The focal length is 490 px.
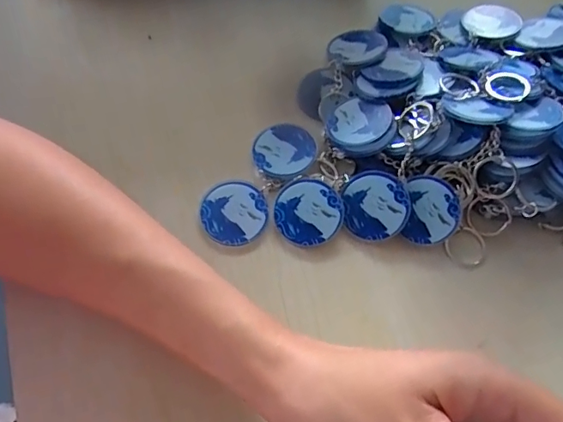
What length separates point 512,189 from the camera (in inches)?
11.02

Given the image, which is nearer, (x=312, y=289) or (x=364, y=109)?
(x=312, y=289)

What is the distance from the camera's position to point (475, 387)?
7.02 inches

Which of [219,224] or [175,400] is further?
[219,224]

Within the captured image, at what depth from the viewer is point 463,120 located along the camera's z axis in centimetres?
28.8

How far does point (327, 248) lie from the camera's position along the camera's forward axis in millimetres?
282

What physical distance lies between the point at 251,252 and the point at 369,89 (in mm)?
128

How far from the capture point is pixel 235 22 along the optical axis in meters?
0.40

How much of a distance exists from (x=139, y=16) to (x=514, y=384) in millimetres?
356

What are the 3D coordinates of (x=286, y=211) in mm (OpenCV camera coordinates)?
(3, 0, 287)

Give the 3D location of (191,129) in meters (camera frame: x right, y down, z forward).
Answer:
(-0.096, -0.088, 0.526)

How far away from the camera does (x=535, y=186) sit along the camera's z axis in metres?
0.29

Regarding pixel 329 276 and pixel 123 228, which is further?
pixel 329 276

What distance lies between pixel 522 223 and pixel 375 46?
147 mm

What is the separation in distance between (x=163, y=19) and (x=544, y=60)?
0.923 feet

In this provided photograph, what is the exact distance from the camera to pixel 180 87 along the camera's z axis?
1.569 feet

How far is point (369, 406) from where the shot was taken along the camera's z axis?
7.04 inches

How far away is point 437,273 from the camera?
28.1 cm

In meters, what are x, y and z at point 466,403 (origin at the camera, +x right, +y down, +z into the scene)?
(0.068, 0.070, 0.179)

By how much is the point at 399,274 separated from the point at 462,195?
6.0cm

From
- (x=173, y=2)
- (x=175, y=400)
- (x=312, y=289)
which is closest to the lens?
(x=175, y=400)

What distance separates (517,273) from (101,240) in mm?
230

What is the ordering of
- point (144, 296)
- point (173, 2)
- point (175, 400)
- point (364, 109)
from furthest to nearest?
point (173, 2) > point (364, 109) > point (175, 400) > point (144, 296)
